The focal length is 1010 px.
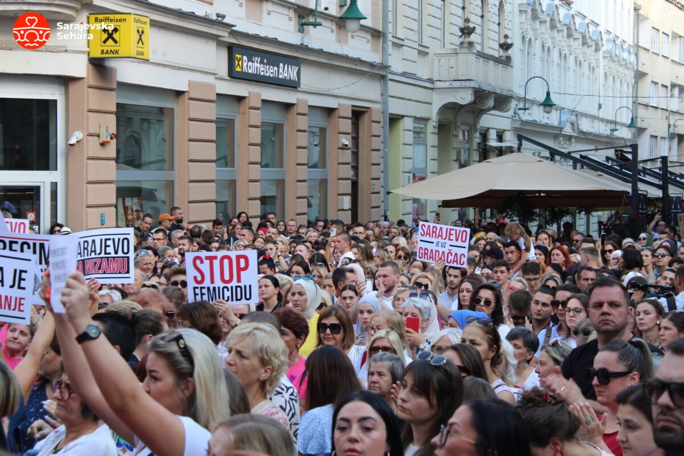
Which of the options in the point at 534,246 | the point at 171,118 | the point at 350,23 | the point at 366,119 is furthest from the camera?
the point at 366,119

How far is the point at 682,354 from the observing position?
3.88 metres

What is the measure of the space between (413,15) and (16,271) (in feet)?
78.8

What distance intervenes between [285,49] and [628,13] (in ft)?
147

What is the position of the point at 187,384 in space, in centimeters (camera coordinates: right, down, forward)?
(-63, 63, 410)

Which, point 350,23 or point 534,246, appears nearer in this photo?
point 534,246

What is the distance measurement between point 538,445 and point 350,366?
1691 millimetres

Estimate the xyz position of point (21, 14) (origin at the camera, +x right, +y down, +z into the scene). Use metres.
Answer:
(-4.52, -3.02, 14.30)

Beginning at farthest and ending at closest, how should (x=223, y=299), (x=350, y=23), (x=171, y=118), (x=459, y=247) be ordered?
1. (x=350, y=23)
2. (x=171, y=118)
3. (x=459, y=247)
4. (x=223, y=299)

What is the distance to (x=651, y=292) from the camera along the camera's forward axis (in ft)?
31.8

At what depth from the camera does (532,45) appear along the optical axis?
41.0 meters

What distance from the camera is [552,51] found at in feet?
145

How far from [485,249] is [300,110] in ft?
29.7

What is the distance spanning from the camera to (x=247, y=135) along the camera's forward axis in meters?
20.5

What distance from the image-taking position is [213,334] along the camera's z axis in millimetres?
7129

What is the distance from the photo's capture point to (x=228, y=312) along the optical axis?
8.02 metres

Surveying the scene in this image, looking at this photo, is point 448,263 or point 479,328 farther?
point 448,263

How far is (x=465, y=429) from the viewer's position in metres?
3.67

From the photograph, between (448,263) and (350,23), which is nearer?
(448,263)

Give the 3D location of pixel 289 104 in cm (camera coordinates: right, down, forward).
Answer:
(-116, -275, 2244)

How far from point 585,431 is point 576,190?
14451mm

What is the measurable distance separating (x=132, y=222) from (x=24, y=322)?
10.9m

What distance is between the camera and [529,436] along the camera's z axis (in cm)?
407
